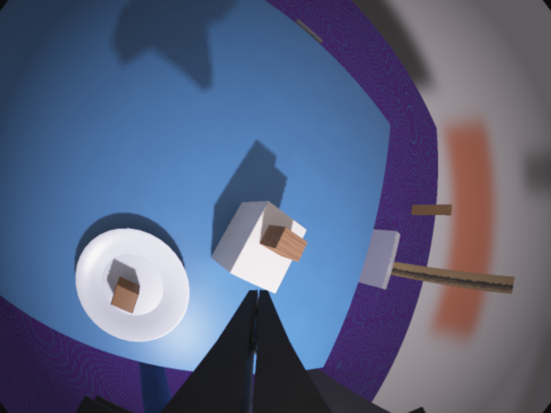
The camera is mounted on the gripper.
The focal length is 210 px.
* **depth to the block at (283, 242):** 224 millimetres
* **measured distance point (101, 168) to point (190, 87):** 181 millimetres
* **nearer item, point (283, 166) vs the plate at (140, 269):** the plate at (140, 269)
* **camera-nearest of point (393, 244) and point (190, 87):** point (190, 87)
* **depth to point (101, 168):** 210 millimetres
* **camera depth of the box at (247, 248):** 240 millimetres
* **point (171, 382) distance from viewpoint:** 964 millimetres
